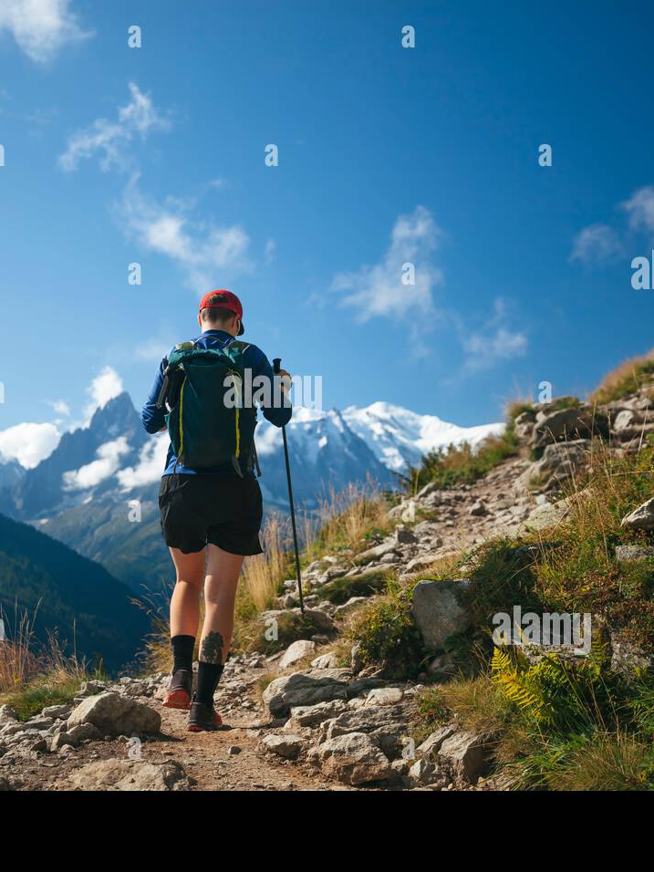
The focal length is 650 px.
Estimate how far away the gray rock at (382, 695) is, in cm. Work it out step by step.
Edge pixels: (365, 696), (403, 695)
Real size ≈ 31.5 cm
Size in the image = √((403 - 365)² + (696 - 695)²) = 38 px
Depth = focal length · real size / size in the image = 650 · 31.5 / 38 = 538.8 cm
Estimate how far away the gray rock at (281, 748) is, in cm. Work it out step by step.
Edge pixels: (262, 744), (305, 747)
Real size ≈ 33.0 cm
Size in the image = √((305 - 262)² + (747 - 744)²) = 43 px
Depth = focal length · real size / size in the image = 650 · 33.0 / 43 = 498.8 cm
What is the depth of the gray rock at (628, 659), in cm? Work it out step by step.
Edge pixels: (628, 640), (628, 677)
Real size ≈ 24.8 cm
Size in the image = 677 - 640 = 37 px
Depth = focal length · real size / size in the image = 650 · 24.8 / 37 = 435.7 cm
